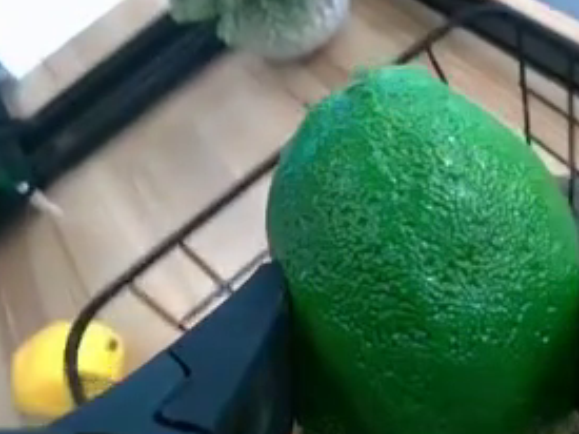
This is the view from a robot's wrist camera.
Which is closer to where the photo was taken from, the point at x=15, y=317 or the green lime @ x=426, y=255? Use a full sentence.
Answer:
In the depth comparison of the point at x=15, y=317 and the green lime @ x=426, y=255, the closer one is the green lime @ x=426, y=255.
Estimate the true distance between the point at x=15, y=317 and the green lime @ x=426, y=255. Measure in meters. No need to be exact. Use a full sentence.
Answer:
Going straight from the point at x=15, y=317 to the green lime @ x=426, y=255 covers 0.46 m.
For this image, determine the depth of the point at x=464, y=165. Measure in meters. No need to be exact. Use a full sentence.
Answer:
The z-distance from the camera to the point at x=464, y=165 is 0.09 m.
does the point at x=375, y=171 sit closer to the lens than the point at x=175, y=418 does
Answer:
Nope
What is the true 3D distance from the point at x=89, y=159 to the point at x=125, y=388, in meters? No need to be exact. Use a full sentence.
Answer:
The point at x=89, y=159 and the point at x=125, y=388 sit about 0.52 m from each other.
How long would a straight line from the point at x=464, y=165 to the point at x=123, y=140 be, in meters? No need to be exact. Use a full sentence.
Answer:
The point at x=464, y=165 and the point at x=123, y=140 are 0.49 m apart.
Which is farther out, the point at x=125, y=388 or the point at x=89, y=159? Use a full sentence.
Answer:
Between the point at x=125, y=388 and the point at x=89, y=159, the greater distance from the camera belongs to the point at x=89, y=159.
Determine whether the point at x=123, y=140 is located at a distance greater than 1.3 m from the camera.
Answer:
Nope
